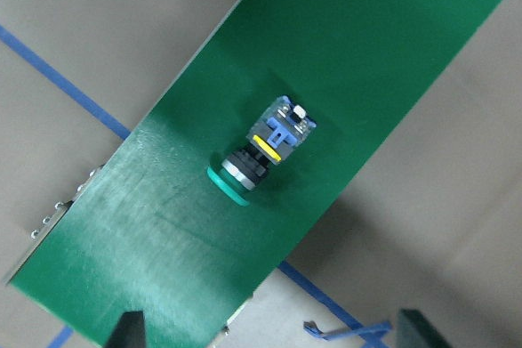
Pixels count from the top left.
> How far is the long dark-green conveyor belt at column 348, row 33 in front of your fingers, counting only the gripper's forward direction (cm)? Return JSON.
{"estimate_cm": 15.5}
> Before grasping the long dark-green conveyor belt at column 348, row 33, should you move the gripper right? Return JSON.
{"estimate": true}
